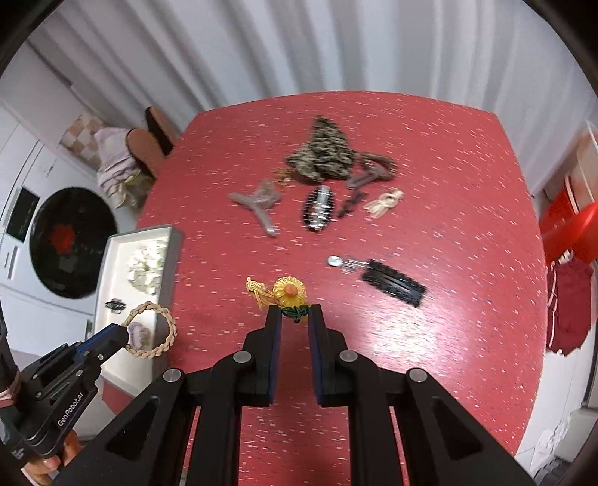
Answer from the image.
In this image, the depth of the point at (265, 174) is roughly 35.3 cm.
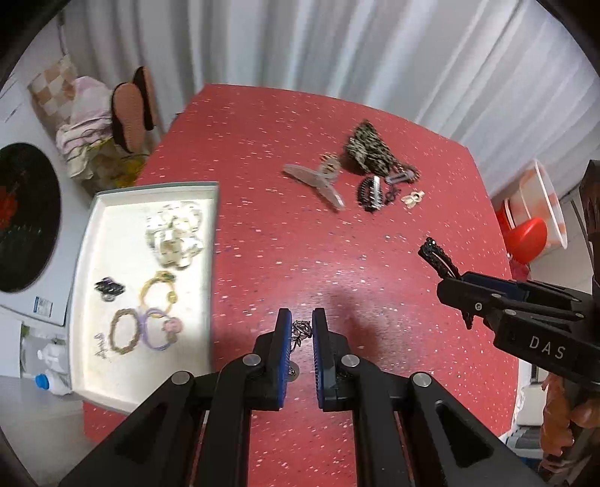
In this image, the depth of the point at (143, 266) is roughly 24.7 cm.
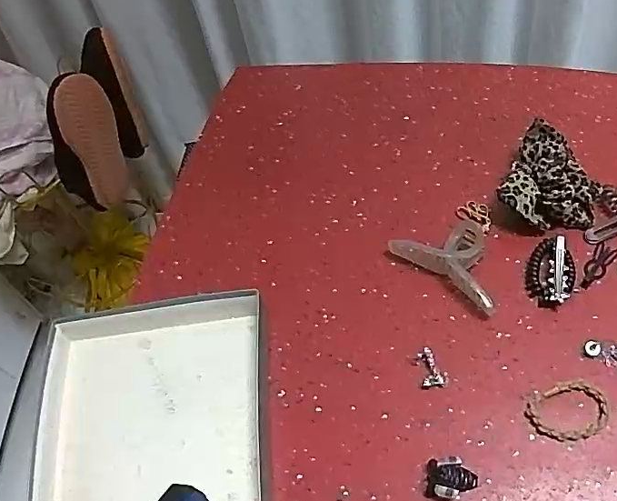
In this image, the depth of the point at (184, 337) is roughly 47.7 cm.
